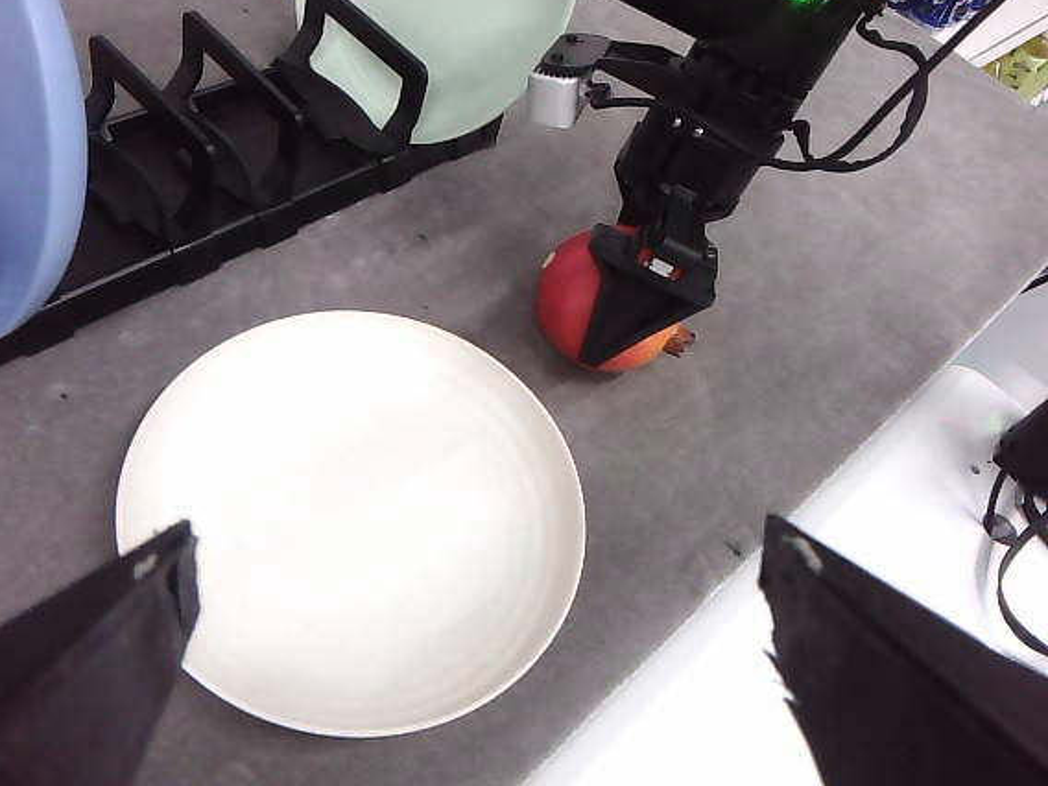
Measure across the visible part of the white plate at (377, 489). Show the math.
Actual size ≈ 20.1 cm
Opposite edges: (253, 331), (462, 715)
Apparent size = √((462 - 253)² + (715 - 331)²) = 437 px
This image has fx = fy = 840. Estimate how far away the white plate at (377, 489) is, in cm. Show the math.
Depth = focal length · actual size / apparent size = 840 · 20.1 / 437 = 38.6 cm
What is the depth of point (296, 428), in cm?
40.6
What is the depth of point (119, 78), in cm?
44.0
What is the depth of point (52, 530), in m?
0.358
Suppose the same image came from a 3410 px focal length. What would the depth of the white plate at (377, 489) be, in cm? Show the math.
Depth = focal length · actual size / apparent size = 3410 · 20.1 / 437 = 156.8 cm
